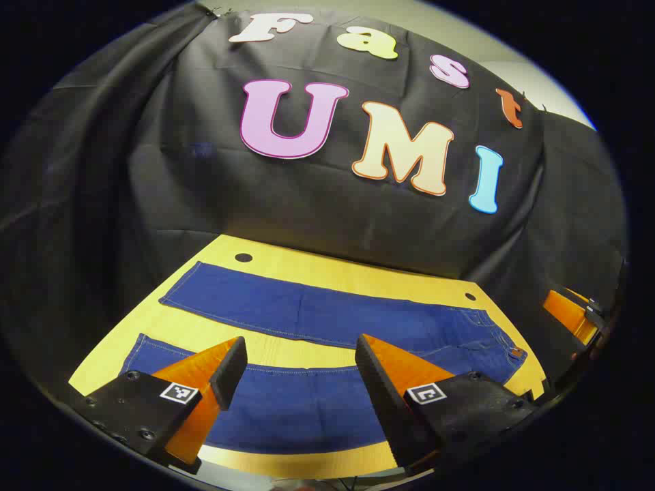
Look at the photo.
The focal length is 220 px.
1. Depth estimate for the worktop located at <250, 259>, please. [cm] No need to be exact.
58 centimetres
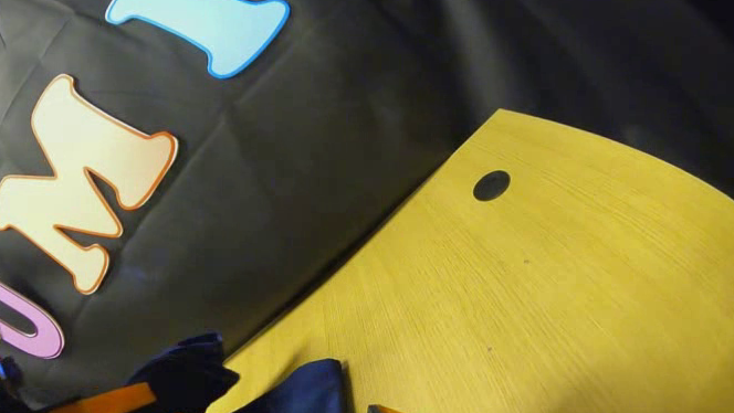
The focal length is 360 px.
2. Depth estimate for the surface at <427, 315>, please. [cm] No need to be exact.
38 centimetres
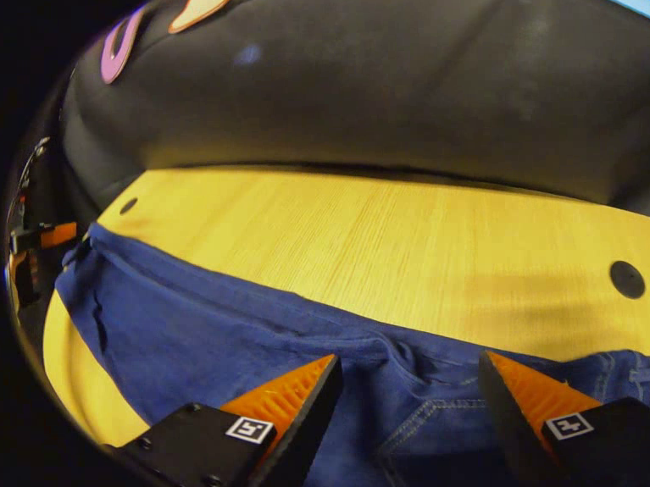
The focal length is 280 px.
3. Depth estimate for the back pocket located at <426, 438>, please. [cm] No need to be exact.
12 centimetres
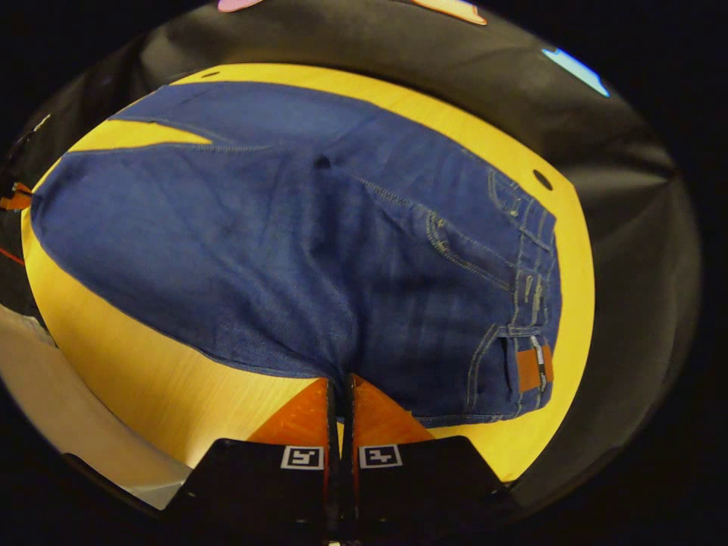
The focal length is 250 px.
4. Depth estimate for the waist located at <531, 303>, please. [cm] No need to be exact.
21 centimetres
